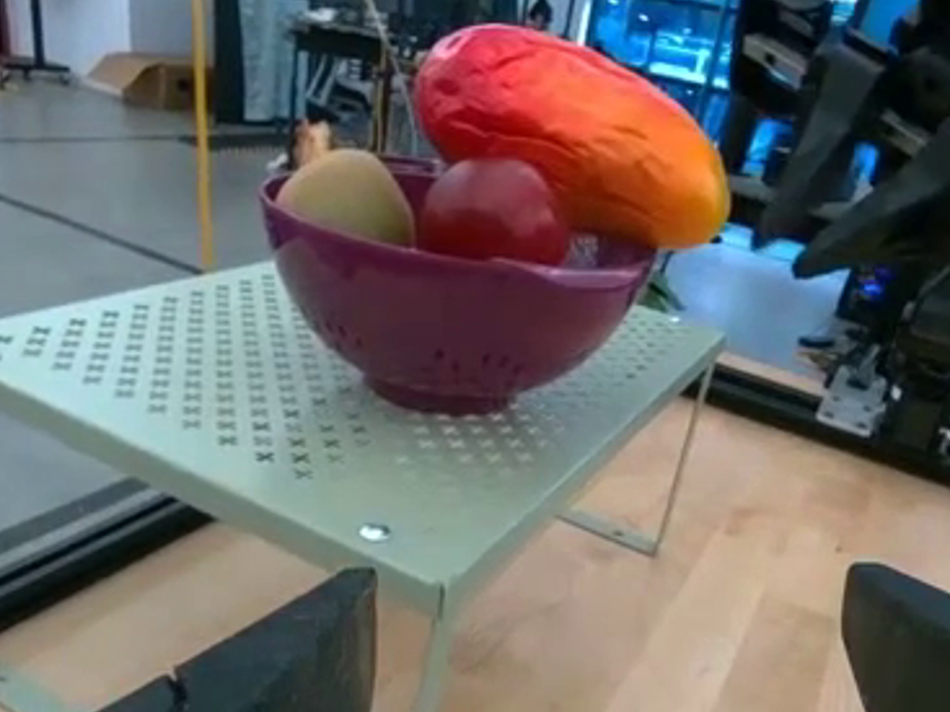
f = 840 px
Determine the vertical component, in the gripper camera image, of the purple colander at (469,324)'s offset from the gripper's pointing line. 0.1 inches up
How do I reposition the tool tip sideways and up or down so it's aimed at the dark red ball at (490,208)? 0.9 inches to the left and 1.5 inches up
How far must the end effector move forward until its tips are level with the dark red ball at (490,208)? approximately 6.7 inches
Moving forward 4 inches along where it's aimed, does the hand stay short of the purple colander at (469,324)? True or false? true
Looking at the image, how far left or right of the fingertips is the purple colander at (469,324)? 1.2 inches to the left
